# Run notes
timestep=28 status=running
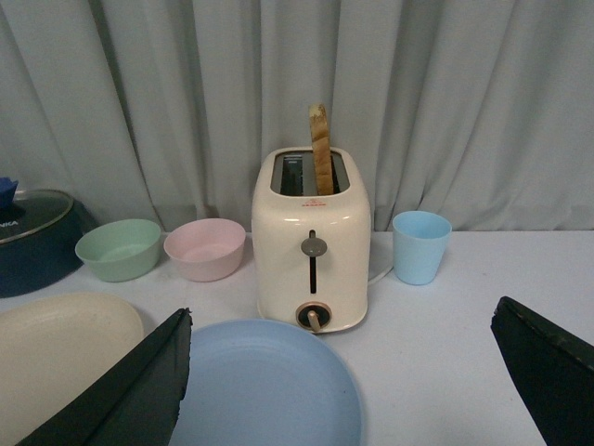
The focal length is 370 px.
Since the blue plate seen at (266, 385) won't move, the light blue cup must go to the left in the image to meet it.
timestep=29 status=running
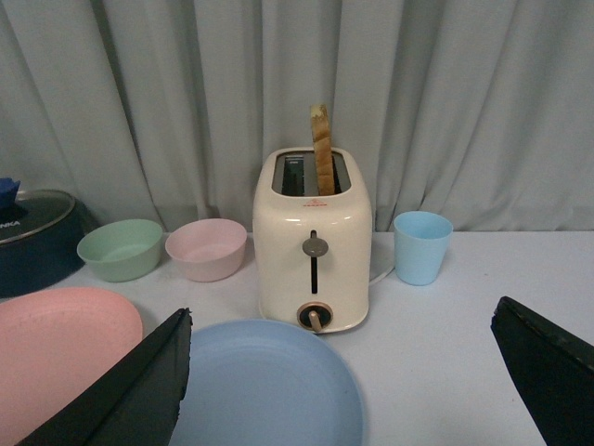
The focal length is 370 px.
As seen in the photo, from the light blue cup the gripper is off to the left.
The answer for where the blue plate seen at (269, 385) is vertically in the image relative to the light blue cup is down.
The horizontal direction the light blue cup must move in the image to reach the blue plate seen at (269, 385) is left.
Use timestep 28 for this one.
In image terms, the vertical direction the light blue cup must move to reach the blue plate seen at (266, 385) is down.
